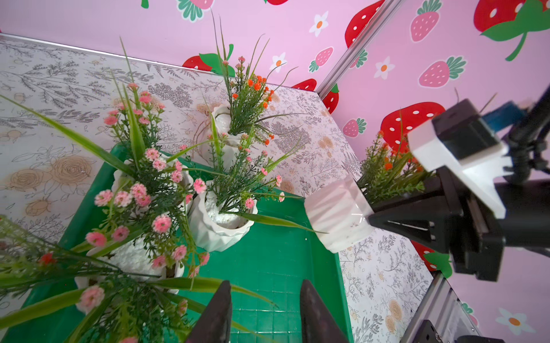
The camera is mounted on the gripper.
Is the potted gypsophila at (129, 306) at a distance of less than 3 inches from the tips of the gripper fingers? Nope
